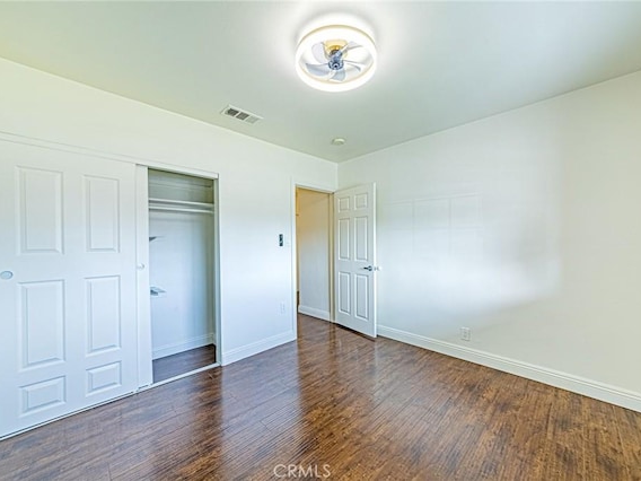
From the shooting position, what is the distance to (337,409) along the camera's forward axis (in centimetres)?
220

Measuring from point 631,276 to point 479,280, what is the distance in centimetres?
110

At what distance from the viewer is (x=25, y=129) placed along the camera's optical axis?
1.98m

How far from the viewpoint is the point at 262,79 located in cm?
217

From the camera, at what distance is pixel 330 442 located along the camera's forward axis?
1.84 m

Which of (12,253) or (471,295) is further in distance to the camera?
(471,295)

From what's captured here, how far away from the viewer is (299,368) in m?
2.91

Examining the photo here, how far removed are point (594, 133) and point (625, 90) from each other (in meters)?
0.34

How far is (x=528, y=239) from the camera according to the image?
8.68ft

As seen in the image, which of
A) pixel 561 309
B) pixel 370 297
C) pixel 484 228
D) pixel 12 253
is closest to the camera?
pixel 12 253

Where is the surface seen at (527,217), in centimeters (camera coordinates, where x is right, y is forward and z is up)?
(197, 265, 22)

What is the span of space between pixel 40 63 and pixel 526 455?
162 inches

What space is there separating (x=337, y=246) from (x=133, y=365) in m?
2.84

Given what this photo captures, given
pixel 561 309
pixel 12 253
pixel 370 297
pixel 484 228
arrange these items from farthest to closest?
pixel 370 297, pixel 484 228, pixel 561 309, pixel 12 253

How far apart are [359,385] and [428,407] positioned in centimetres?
61

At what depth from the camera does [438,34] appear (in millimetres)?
1710

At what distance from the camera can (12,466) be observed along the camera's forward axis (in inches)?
65.0

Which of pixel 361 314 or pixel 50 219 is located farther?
pixel 361 314

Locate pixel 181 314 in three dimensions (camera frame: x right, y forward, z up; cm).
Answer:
(-172, 344, -91)

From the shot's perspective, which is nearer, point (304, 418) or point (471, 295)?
point (304, 418)

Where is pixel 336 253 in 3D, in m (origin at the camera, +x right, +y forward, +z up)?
(0.26, 4.34, -0.20)

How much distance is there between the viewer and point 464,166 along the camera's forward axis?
3080 millimetres

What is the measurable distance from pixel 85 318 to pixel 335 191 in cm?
335
